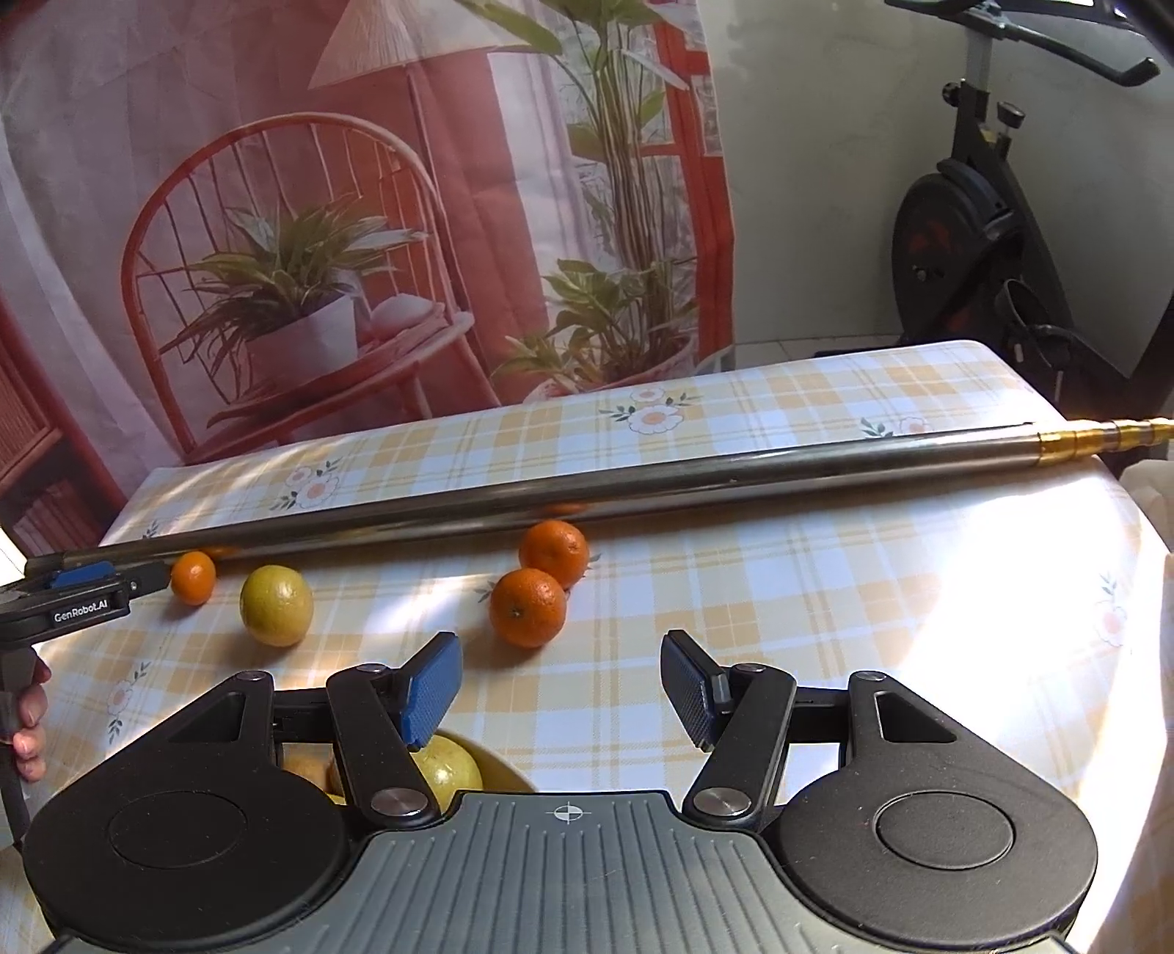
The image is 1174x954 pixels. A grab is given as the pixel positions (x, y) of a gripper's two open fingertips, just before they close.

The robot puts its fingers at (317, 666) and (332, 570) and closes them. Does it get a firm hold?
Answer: No

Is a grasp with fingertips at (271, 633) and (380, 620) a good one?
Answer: No

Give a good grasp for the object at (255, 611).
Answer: [[248, 655], [326, 581]]

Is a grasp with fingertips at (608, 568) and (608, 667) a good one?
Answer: No

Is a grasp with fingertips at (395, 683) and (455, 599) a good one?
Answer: No

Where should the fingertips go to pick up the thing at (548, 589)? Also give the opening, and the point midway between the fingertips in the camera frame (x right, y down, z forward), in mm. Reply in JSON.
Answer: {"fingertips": [[464, 624], [607, 623]], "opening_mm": 74, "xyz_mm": [-15, 55, 267]}

